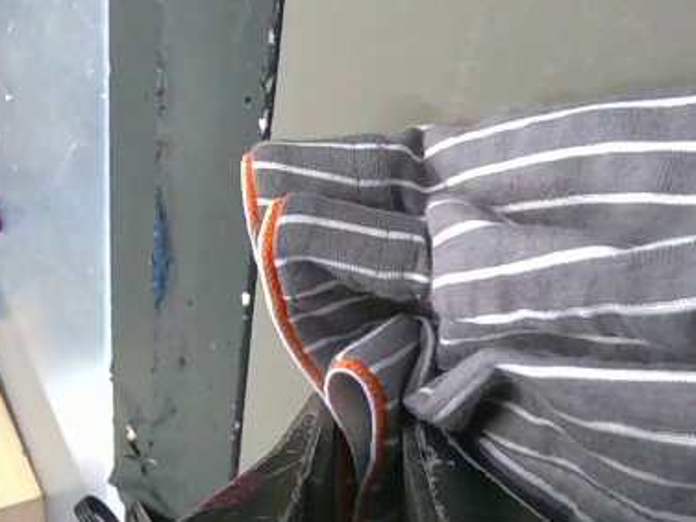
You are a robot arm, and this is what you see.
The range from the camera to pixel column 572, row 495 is 100 mm.
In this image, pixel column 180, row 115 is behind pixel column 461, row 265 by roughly 126 mm.
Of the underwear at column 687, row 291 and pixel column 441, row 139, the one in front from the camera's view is the underwear at column 687, row 291.
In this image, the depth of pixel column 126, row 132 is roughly 278 mm.
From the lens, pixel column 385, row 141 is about 138 mm away.
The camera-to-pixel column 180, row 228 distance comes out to 253 mm.
